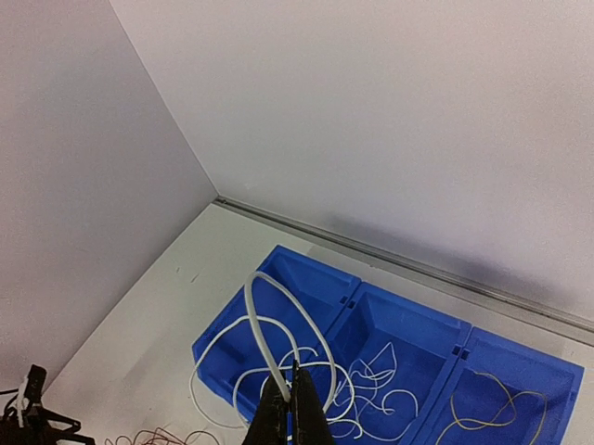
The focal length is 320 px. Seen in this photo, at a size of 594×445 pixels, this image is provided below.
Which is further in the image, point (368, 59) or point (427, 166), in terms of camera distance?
point (427, 166)

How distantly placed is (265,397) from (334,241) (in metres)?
0.57

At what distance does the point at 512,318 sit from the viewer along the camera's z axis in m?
0.40

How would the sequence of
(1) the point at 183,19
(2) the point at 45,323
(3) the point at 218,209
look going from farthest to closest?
1. (3) the point at 218,209
2. (2) the point at 45,323
3. (1) the point at 183,19

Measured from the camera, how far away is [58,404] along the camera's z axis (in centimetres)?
51.6

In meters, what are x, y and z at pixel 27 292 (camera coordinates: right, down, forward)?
(-0.564, 0.149, 0.512)

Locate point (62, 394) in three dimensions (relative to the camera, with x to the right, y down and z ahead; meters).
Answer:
(-0.528, 0.397, 0.533)

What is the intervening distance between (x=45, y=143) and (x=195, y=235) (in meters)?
0.42

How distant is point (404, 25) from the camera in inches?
10.37

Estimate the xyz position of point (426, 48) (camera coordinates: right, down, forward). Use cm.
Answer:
(13.7, -17.6, 26.9)

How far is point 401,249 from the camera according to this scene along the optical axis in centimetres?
54.7

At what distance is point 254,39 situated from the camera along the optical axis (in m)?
0.39

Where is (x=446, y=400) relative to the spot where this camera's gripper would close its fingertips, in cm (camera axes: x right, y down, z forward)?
(16.2, 13.1, 17.5)

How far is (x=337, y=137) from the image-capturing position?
17.66 inches

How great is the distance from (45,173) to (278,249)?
49.2 centimetres

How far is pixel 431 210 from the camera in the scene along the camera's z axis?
1.427 feet

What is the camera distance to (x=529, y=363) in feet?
0.87

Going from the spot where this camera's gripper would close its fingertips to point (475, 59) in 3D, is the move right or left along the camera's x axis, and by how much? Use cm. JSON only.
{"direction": "right", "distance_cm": 17.8}

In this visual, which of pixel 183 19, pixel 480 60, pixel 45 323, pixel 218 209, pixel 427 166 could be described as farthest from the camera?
pixel 218 209

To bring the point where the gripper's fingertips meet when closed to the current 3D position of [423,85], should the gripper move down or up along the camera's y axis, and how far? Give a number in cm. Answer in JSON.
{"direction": "up", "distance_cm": 20.1}

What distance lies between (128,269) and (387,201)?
612 millimetres

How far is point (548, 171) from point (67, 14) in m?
0.83

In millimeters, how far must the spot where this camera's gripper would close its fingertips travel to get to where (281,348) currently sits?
422

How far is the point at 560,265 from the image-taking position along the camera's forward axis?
1.085ft

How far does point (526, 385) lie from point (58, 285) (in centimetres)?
86.6

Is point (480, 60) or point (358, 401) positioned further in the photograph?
point (358, 401)
